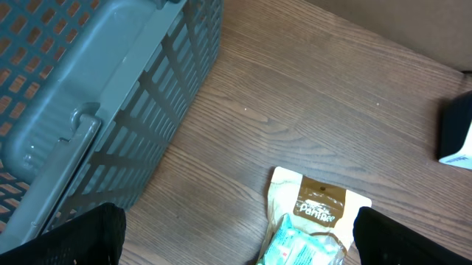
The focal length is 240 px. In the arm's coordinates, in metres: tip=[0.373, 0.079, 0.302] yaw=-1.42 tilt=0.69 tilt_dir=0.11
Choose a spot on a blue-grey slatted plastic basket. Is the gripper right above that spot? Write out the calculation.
Blue-grey slatted plastic basket: pixel (107, 61)
Spot straight below the gripper: (229, 196)
Gap right in the picture ≈ -0.224 m
Gap up in the picture ≈ 0.232 m
Picture right, in the arm's axes = (cos(yaw), sin(yaw)) = (cos(-1.42), sin(-1.42)) = (0.150, -0.989)
Picture up, in the arm's axes = (-sin(yaw), cos(yaw)) = (0.989, 0.150)
Move = gap right × picture right + gap up × picture up = -0.224 × (0.150, -0.989) + 0.232 × (0.989, 0.150) = (0.196, 0.256) m
Goal = tip + move = (0.373, 0.079) + (0.196, 0.256) = (0.569, 0.335) m
Distance to move = √(0.196² + 0.256²) = 0.322 m
Lined up (within 0.02 m)? 0.322 ≥ 0.02, so no
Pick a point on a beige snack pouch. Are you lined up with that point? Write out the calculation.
Beige snack pouch: pixel (320, 206)
Spot straight below the gripper: (229, 196)
Gap right in the picture ≈ 0.135 m
Gap up in the picture ≈ -0.013 m
Picture right, in the arm's axes = (cos(yaw), sin(yaw)) = (cos(-1.42), sin(-1.42)) = (0.150, -0.989)
Picture up, in the arm's axes = (-sin(yaw), cos(yaw)) = (0.989, 0.150)
Move = gap right × picture right + gap up × picture up = 0.135 × (0.150, -0.989) + (-0.013) × (0.989, 0.150) = (0.007, -0.135) m
Goal = tip + move = (0.373, 0.079) + (0.007, -0.135) = (0.380, -0.056) m
Distance to move = √(0.007² + (-0.135)²) = 0.135 m
Lined up (within 0.02 m)? 0.135 ≥ 0.02, so no
